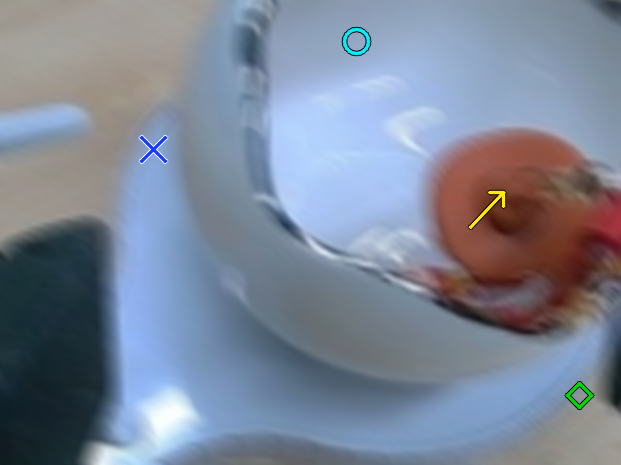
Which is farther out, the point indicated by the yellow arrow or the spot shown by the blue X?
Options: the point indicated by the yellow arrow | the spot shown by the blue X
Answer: the spot shown by the blue X
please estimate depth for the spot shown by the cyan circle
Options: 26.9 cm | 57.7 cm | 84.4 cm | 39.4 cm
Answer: 26.9 cm
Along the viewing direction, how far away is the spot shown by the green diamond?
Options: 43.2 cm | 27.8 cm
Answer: 27.8 cm
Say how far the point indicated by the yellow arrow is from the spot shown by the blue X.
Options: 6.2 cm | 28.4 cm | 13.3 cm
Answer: 13.3 cm
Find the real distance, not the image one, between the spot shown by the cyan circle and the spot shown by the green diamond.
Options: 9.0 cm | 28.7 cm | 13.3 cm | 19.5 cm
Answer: 13.3 cm
